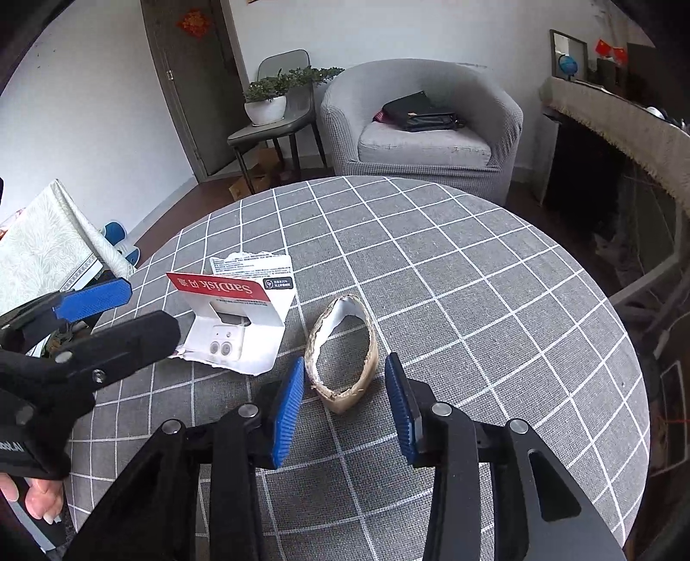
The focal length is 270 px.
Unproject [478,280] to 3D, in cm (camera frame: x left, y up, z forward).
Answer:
(-9.0, 0.7, 16.2)

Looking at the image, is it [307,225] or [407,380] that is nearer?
[407,380]

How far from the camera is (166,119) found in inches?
57.92

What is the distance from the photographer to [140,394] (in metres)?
0.139

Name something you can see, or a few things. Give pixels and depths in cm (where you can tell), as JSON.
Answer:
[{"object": "torn SanDisk package", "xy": [242, 319], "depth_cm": 16.3}, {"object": "counter", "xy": [495, 302], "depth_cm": 14.8}, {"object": "squashed cardboard ring", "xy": [342, 350]}]

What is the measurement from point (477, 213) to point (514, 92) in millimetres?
1375

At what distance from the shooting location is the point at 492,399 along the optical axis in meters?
0.110

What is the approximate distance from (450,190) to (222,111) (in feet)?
8.699

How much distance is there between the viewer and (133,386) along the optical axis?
0.143 meters

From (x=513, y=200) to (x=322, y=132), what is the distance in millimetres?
1146

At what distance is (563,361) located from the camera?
111mm

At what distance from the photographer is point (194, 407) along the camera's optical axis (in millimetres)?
131

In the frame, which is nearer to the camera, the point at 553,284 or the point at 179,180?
the point at 553,284

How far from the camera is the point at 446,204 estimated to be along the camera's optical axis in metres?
0.225

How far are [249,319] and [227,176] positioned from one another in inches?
89.18

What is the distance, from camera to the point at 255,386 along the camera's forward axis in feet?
0.449

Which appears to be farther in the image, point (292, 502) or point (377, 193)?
point (377, 193)

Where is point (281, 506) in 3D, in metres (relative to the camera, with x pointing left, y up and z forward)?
(0.029, -0.101, 0.091)
